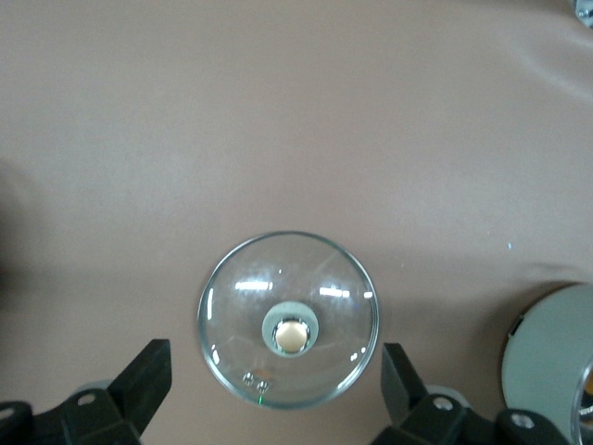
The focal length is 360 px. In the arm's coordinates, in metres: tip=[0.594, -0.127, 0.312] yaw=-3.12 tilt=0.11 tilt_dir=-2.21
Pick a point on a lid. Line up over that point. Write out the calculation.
Lid: pixel (286, 269)
Spot straight below the gripper: (276, 273)
Gap right in the picture ≈ 0.013 m
Gap up in the picture ≈ 0.006 m
Picture right, in the arm's axes = (cos(yaw), sin(yaw)) = (cos(-3.12), sin(-3.12)) = (-1.000, -0.022)
Picture up, in the arm's axes = (-sin(yaw), cos(yaw)) = (0.022, -1.000)
Move = gap right × picture right + gap up × picture up = 0.013 × (-1.000, -0.022) + 0.006 × (0.022, -1.000) = (-0.013, -0.006) m
Goal = tip + move = (0.594, -0.127) + (-0.013, -0.006) = (0.581, -0.133) m
Length of the move = √((-0.013)² + (-0.006)²) = 0.014 m
Lined up already (within 0.02 m)? 0.014 < 0.02, so yes
